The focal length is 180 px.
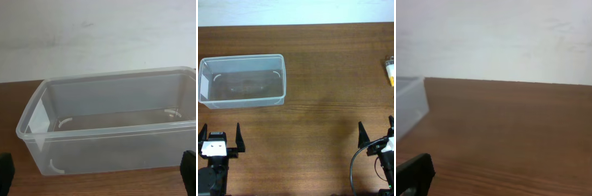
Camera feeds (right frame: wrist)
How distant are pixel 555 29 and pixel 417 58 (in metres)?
0.535

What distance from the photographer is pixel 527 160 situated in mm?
314

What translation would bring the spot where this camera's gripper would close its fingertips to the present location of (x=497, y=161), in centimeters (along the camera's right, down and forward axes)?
(-0.3, 8.0, 22.8)

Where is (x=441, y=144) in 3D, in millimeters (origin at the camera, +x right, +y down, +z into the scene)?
(-107, 97, 379)

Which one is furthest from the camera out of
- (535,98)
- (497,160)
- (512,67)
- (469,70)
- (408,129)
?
(469,70)

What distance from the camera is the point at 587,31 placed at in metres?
0.500

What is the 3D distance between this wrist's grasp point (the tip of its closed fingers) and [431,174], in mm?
45

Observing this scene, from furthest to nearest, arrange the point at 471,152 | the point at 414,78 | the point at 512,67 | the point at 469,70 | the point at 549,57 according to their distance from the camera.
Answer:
the point at 469,70 → the point at 512,67 → the point at 549,57 → the point at 414,78 → the point at 471,152

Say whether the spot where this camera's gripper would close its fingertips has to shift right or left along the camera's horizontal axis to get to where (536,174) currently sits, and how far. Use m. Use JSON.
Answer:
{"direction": "right", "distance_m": 0.060}

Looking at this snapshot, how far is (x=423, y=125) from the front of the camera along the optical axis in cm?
45.0

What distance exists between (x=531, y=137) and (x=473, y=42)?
16.19 inches

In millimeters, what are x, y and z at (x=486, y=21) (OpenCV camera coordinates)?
(-22, -251, 583)

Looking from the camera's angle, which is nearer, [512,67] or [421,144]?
[421,144]

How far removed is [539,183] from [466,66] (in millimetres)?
513

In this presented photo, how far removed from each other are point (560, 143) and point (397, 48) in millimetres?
707

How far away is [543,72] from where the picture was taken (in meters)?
0.601

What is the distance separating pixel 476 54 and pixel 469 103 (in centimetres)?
21.3

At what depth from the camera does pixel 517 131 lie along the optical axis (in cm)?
38.9

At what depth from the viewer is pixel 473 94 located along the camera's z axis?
1.865 feet

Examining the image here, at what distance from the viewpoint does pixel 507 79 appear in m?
0.657

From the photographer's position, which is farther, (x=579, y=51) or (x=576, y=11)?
(x=579, y=51)

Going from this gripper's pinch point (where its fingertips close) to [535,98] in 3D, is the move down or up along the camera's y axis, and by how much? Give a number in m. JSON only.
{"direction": "up", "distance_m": 0.032}

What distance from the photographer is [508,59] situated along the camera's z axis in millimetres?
620

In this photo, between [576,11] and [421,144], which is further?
[576,11]

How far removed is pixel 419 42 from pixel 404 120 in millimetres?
393

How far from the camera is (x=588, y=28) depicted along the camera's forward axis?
1.627 feet

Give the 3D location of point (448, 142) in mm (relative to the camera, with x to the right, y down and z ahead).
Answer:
(-93, 93, 383)
